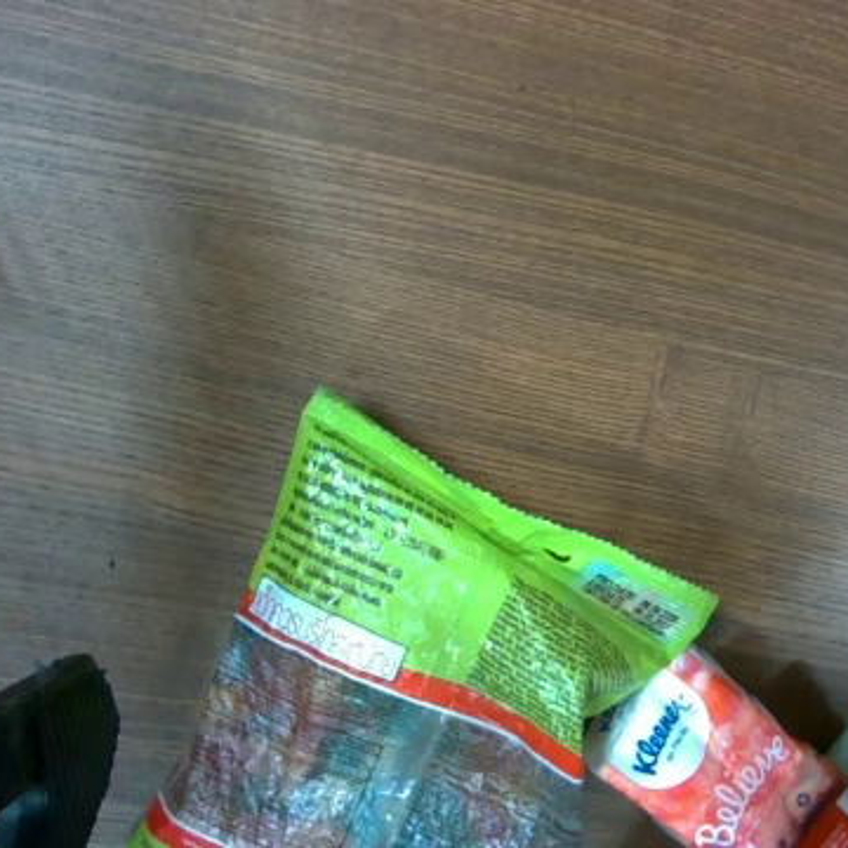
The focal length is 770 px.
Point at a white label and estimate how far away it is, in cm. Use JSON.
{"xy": [316, 627], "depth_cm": 22.4}
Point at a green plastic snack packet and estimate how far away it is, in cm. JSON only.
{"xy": [453, 625], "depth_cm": 22.2}
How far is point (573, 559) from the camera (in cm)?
23.7
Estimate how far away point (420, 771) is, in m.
0.231
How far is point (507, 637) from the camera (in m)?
0.222
